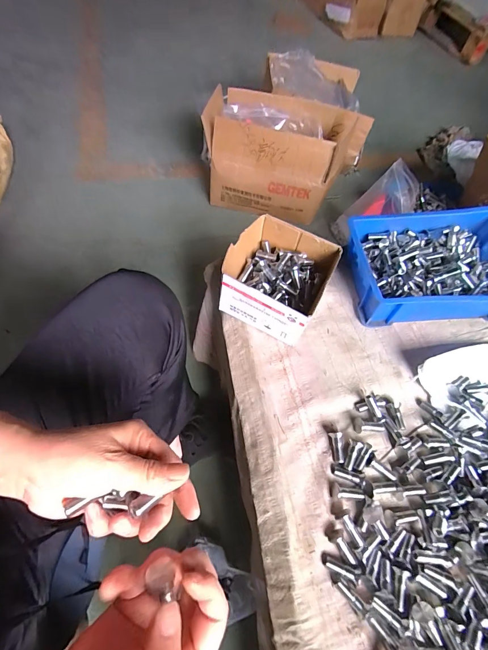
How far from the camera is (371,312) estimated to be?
49.0 centimetres

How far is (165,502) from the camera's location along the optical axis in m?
0.239

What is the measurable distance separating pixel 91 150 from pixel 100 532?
4.599ft

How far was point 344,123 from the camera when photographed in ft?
3.524

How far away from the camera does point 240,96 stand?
97.6 cm

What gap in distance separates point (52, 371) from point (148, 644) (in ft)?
0.835

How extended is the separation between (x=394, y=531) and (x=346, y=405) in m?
0.147

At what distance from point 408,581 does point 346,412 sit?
0.601 feet

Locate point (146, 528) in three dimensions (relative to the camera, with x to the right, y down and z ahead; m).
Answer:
(-0.067, 0.139, 0.222)

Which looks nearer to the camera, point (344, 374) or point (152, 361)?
point (152, 361)

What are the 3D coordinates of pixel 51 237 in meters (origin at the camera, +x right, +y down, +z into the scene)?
(-0.572, -0.260, 0.966)

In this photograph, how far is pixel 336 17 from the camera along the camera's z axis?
2.089m

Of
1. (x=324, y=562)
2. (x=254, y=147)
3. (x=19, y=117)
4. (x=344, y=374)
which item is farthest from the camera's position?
(x=19, y=117)

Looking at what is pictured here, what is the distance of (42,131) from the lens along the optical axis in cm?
129.1

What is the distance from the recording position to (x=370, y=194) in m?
0.939

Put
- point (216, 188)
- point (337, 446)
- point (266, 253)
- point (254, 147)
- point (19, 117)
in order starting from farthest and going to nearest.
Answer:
point (19, 117) → point (216, 188) → point (254, 147) → point (266, 253) → point (337, 446)

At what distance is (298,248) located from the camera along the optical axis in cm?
51.2

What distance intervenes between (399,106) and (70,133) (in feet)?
4.717

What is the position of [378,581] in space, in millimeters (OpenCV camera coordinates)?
(139, 263, 335)

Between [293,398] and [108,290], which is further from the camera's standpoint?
[293,398]

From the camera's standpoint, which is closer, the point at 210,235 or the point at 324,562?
the point at 324,562

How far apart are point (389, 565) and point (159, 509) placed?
0.273 metres

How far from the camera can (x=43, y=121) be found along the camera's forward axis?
1322 mm
